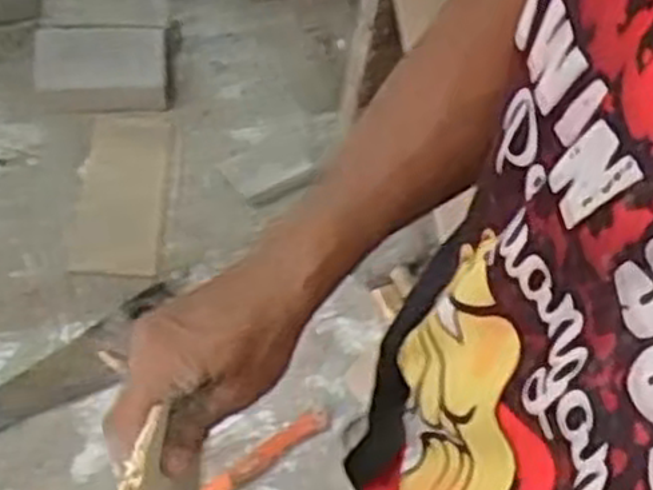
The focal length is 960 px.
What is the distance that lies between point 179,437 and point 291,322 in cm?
8.3

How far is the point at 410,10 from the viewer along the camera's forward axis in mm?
1218

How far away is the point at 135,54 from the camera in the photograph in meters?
1.576

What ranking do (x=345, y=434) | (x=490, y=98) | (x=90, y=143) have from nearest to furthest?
(x=490, y=98) < (x=345, y=434) < (x=90, y=143)

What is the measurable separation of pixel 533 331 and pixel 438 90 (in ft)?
0.645

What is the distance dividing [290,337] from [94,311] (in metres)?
0.950

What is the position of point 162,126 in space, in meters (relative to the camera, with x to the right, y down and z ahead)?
(-0.258, -0.188, 1.564)

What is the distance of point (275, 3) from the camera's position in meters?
1.712

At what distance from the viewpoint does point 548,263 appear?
0.992 ft

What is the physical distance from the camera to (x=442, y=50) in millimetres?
485

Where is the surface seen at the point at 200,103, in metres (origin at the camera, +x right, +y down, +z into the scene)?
(-0.202, -0.230, 1.594)

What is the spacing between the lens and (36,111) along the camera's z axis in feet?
5.010

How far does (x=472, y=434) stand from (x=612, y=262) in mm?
125

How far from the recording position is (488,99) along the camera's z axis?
1.551 ft

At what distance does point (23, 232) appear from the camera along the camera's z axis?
1.445 metres

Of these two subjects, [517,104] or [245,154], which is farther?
[245,154]

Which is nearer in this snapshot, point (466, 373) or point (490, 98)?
point (466, 373)

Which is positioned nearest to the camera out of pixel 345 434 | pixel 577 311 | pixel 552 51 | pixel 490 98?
pixel 577 311

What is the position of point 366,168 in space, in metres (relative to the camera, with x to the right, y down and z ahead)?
(0.021, -0.039, 0.498)

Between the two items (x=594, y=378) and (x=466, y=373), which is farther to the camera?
(x=466, y=373)

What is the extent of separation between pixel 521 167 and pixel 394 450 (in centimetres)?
27.3

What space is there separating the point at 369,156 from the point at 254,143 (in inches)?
42.38

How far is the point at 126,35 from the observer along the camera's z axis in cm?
157.1
